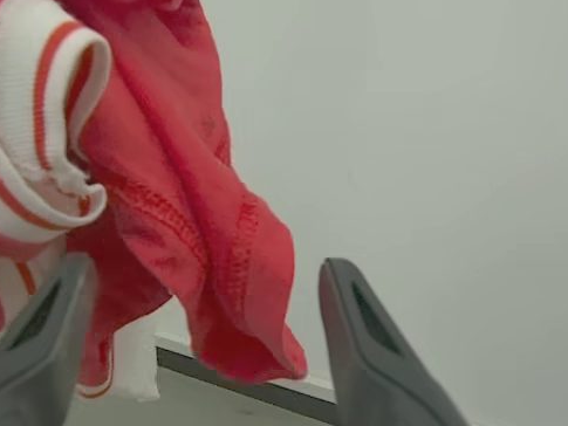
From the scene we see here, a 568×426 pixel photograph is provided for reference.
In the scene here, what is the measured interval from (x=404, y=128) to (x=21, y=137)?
55.7 centimetres

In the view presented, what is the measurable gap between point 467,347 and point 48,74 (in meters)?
0.665

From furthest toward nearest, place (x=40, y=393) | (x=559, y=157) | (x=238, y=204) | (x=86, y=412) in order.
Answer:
(x=86, y=412) → (x=559, y=157) → (x=238, y=204) → (x=40, y=393)

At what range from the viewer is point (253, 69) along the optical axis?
0.685 metres

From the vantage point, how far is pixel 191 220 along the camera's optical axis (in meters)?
0.142

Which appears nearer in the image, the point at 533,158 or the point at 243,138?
the point at 533,158

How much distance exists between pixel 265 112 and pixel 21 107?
595 millimetres

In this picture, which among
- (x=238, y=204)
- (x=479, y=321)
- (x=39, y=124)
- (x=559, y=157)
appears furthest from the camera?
(x=479, y=321)

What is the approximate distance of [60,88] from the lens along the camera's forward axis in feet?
0.368

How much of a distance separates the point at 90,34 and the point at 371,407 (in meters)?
0.090

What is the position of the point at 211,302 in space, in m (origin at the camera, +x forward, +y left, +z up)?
(0.152, 0.020, -0.024)

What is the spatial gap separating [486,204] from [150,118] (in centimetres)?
54.0

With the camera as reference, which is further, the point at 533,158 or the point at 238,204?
the point at 533,158

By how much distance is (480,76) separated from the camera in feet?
1.921

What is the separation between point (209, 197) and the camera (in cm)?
14.1

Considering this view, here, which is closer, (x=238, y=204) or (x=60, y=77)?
(x=60, y=77)

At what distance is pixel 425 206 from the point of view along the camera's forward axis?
0.654 meters

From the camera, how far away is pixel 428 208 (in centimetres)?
65.4

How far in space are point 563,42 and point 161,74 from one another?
1.621 ft

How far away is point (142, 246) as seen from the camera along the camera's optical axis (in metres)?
0.135

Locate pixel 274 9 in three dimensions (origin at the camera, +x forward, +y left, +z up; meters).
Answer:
(0.649, 0.012, 0.225)

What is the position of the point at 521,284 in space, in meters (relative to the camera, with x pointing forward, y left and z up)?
(0.641, -0.251, -0.077)

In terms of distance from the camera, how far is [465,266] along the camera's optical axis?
2.168ft
